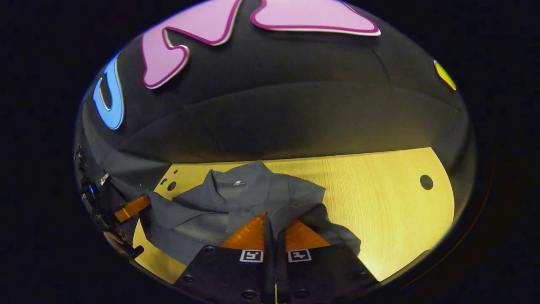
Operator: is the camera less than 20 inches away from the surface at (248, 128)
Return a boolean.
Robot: True
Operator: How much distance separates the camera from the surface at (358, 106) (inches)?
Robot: Approx. 6.8 inches.
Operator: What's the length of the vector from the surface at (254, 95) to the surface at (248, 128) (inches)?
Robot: Approx. 3.3 inches.
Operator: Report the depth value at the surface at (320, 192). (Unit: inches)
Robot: Approx. 9.8 inches.
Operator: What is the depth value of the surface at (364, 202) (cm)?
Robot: Approx. 21.4 centimeters.
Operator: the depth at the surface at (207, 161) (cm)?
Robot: Approx. 42.6 centimeters.
